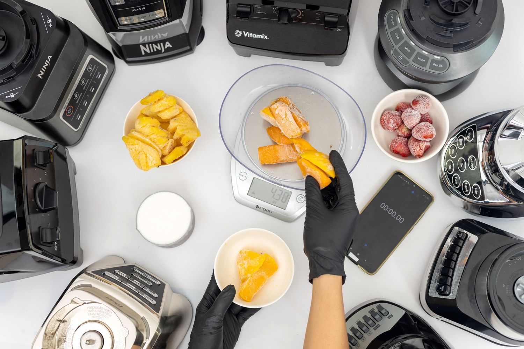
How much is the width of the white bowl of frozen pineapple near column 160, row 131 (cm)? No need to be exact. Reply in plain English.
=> The real-world width of the white bowl of frozen pineapple near column 160, row 131 is close to 12 centimeters.
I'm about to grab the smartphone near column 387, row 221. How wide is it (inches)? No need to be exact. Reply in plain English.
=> To fit around the smartphone near column 387, row 221, the fingers should spread 3 inches.
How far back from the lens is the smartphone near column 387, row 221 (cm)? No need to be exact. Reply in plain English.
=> The estimated depth of the smartphone near column 387, row 221 from the camera is 73 centimeters.
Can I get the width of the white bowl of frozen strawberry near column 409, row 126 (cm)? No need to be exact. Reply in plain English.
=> Width-wise, the white bowl of frozen strawberry near column 409, row 126 comes in at 12 centimeters.
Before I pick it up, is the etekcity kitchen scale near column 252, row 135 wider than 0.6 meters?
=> No.
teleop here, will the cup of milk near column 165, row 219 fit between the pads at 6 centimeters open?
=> No.
